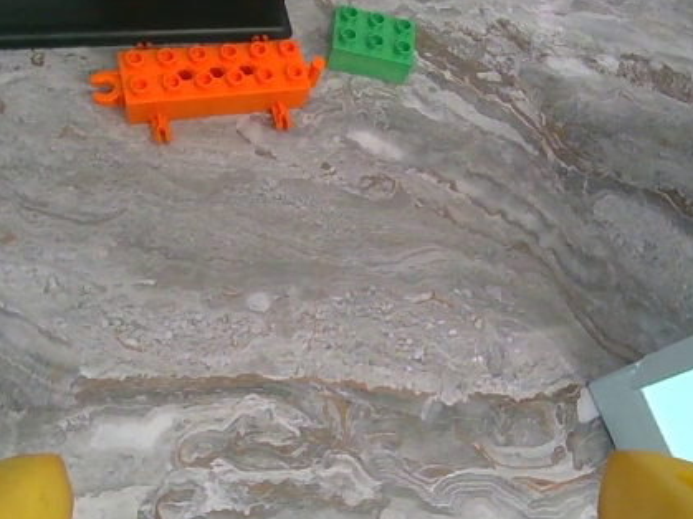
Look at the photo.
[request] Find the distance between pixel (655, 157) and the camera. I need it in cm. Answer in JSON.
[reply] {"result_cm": 41.7}
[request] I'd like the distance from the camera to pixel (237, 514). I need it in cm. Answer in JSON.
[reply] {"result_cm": 27.7}
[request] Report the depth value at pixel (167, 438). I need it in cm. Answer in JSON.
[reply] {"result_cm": 28.0}
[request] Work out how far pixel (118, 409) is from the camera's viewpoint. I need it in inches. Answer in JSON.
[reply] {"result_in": 11.0}
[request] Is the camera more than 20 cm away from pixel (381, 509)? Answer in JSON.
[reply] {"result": true}
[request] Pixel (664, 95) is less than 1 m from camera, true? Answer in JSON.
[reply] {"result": true}
